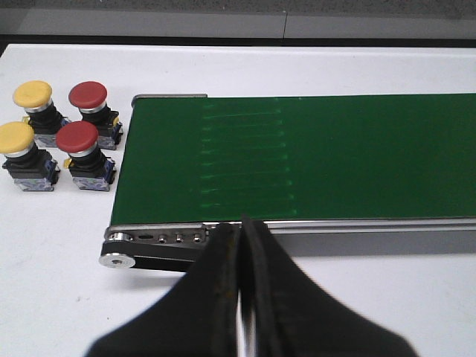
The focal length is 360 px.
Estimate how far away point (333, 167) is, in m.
0.335
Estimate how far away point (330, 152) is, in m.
0.345
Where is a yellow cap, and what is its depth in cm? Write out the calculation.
Position in the image: (33, 93)
Edges: (13, 94), (50, 94)
Size in the image = 50 - 13 = 37 px
Actual size ≈ 3.6 cm
Depth = focal length · actual size / size in the image = 360 · 3.6 / 37 = 35.0 cm
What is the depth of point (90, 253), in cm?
35.4
